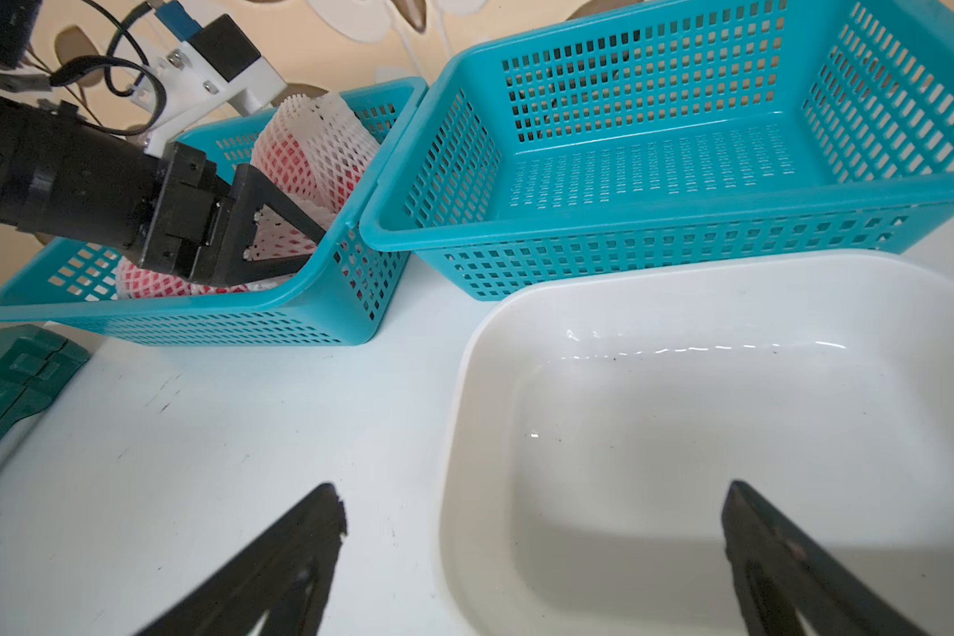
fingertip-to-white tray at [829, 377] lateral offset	17.1 cm to the right
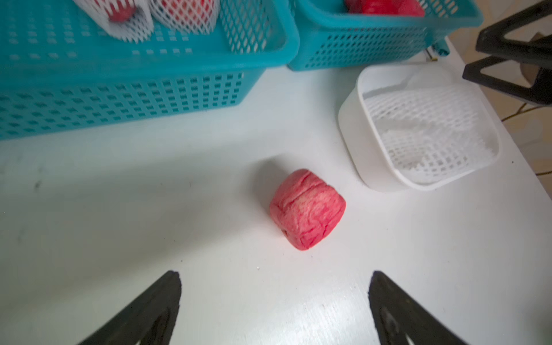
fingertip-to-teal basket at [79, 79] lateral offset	11.3 cm to the left
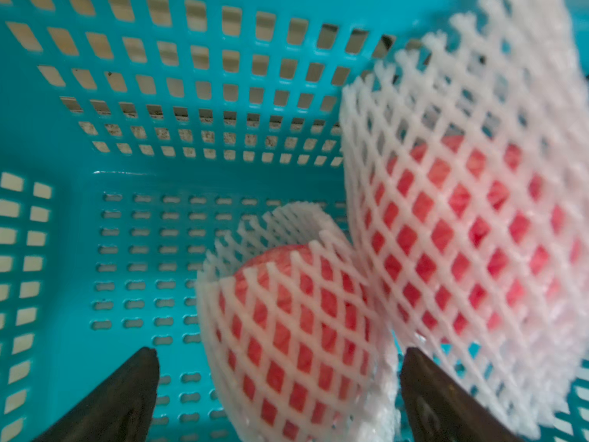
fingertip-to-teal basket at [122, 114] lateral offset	6.8 cm to the left
